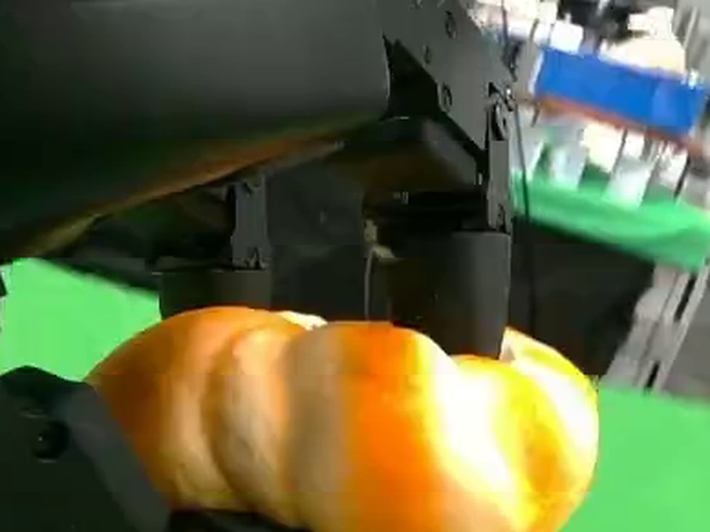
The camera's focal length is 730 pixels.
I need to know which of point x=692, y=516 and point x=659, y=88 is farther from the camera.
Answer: point x=659, y=88
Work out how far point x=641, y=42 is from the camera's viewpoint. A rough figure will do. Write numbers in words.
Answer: one thousand thirty-one millimetres
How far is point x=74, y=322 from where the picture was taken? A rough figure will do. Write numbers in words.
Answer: four hundred twenty-four millimetres
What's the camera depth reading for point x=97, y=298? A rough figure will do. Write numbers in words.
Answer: four hundred sixty-four millimetres
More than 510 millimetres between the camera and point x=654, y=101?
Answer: yes
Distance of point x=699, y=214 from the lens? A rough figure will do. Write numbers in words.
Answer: nine hundred twenty-seven millimetres
